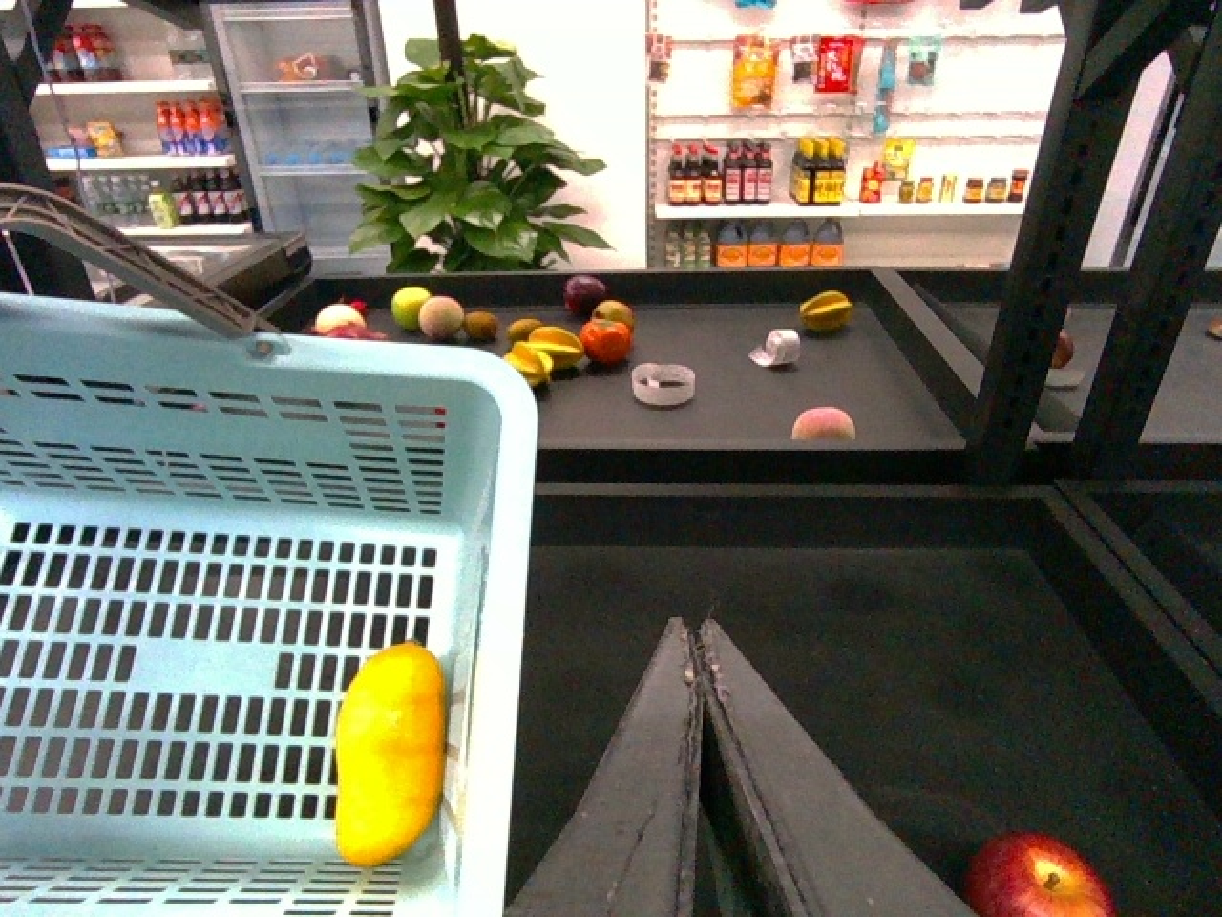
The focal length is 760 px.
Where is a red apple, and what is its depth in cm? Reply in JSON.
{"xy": [1035, 883], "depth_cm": 45.3}
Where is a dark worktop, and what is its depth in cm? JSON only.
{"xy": [860, 593], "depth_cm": 76.6}
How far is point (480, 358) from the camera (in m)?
0.36
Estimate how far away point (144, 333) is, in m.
0.33
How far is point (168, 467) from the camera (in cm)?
43.4
